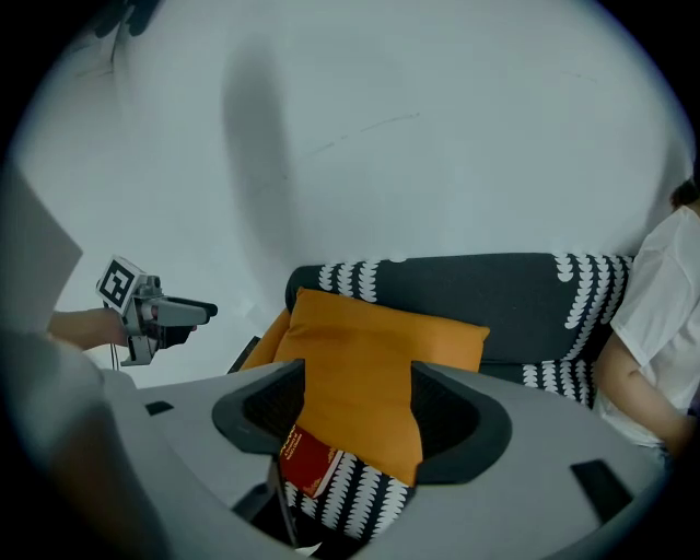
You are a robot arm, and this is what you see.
Say the depth of pixel (348, 245). Measure in mm.
approximately 434 millimetres
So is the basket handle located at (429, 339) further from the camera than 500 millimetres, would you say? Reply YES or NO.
basket handle not visible
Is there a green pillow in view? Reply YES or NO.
NO
Where in the image do you see a pillow, and how far from the camera (in mm)?
(372, 350), 336 millimetres
